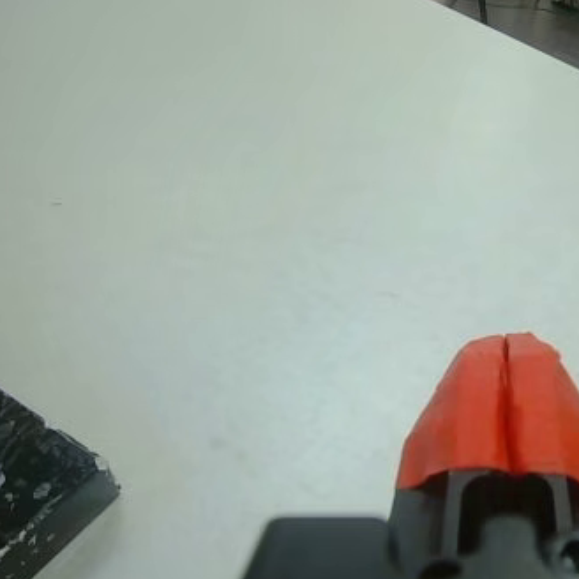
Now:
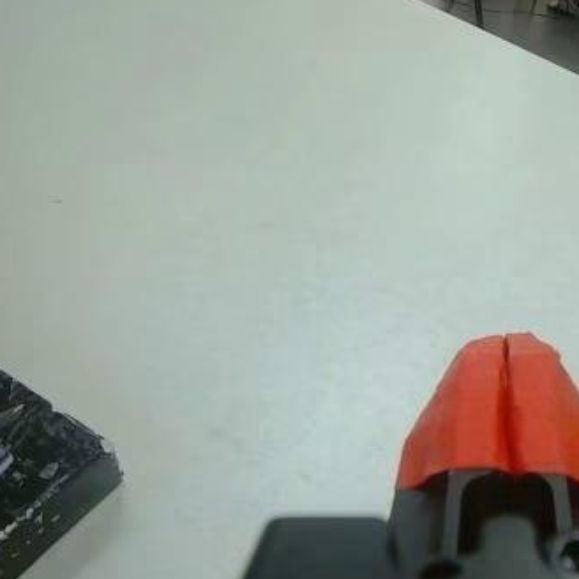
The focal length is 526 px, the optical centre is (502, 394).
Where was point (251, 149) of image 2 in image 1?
[252, 150]
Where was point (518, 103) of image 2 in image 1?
[522, 101]
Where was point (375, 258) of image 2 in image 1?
[377, 262]
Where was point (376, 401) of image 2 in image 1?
[379, 409]
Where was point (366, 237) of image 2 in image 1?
[368, 240]
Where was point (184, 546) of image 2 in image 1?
[183, 560]
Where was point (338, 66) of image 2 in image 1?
[340, 64]
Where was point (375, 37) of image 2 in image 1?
[378, 35]
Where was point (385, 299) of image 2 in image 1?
[388, 303]
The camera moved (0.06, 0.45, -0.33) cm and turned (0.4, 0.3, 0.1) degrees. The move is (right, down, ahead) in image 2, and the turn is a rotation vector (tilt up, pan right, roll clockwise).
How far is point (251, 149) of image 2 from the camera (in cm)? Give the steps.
In image 1: (252, 150)
Lens distortion: small
Without the rotation = (252, 150) rotated by (-0.4, -0.3, -0.1) degrees = (249, 154)
Shift in y = 154 - 149 = 5 px, too small to triangulate
Estimated depth ~ 29.3 cm
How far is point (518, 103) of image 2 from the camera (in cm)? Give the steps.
In image 1: (522, 101)
Lens distortion: small
Without the rotation = (522, 101) rotated by (-0.4, -0.3, -0.1) degrees = (519, 106)
Shift in y = 106 - 103 = 3 px, too small to triangulate
Estimated depth ~ 43.1 cm
